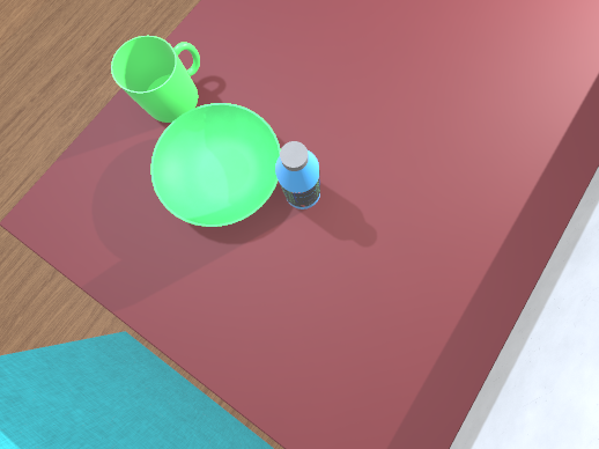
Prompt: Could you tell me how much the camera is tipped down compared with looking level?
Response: 79 deg

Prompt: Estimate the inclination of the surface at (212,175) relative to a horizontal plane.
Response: 0 deg

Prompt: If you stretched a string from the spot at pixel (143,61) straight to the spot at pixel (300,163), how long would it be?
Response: 33 centimetres

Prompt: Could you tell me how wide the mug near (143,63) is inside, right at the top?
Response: 8 centimetres

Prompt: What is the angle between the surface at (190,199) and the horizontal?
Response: 36 deg

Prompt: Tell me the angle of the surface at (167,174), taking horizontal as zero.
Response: 49 deg

